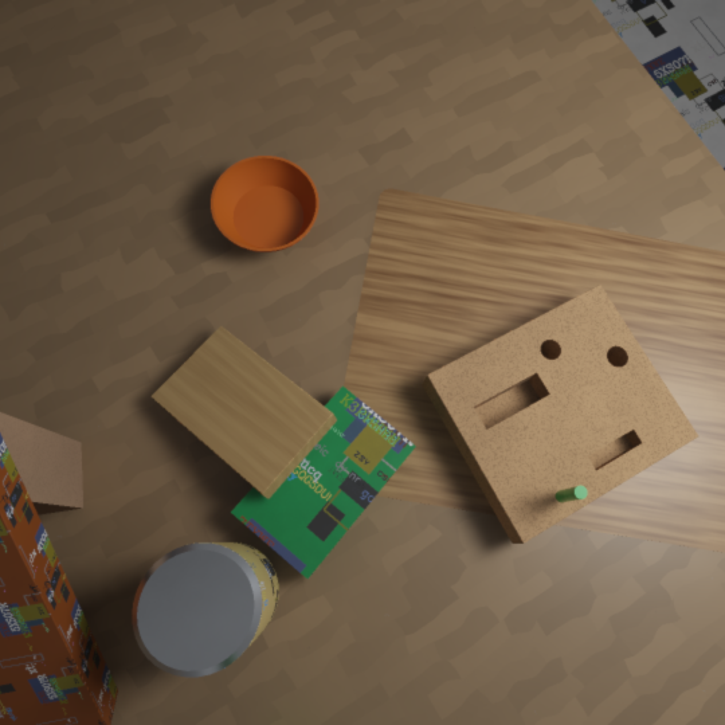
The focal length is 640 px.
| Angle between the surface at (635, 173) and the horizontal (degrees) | 0 |
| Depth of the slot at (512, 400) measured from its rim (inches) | 1.0 |
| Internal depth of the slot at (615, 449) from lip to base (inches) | 0.7 |
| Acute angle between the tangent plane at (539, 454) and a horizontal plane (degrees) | 0 |
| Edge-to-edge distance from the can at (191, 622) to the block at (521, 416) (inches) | 6.7 |
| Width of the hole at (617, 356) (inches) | 0.7 |
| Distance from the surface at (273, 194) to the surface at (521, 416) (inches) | 11.3 |
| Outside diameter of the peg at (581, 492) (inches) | 0.4 |
